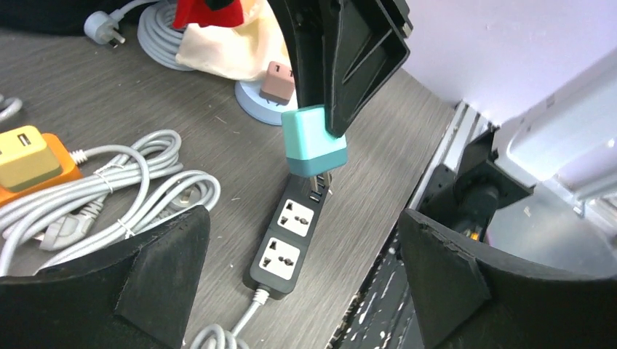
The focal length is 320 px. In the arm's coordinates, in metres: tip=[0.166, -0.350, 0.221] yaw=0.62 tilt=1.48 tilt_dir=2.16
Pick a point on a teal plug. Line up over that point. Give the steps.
Teal plug: pixel (316, 150)
Going straight down, the gripper lands at: (233, 305)
Offset right in the image ≈ 0.019 m
Offset up in the image ≈ 0.066 m
Image right, in the arm's axes = (cos(yaw), sin(yaw)) = (cos(0.62), sin(0.62)) = (0.814, 0.581)
Image up, in the arm's axes = (-sin(yaw), cos(yaw)) = (-0.581, 0.814)
Move = offset right × image right + offset up × image up = 0.019 × (0.814, 0.581) + 0.066 × (-0.581, 0.814) = (-0.023, 0.065) m
New position = tip + move = (0.166, -0.350) + (-0.023, 0.065) = (0.143, -0.285) m
Distance to move = √((-0.023)² + 0.065²) = 0.069 m
Lined up before moving (within 0.02 m)? 0.069 ≥ 0.02, so no
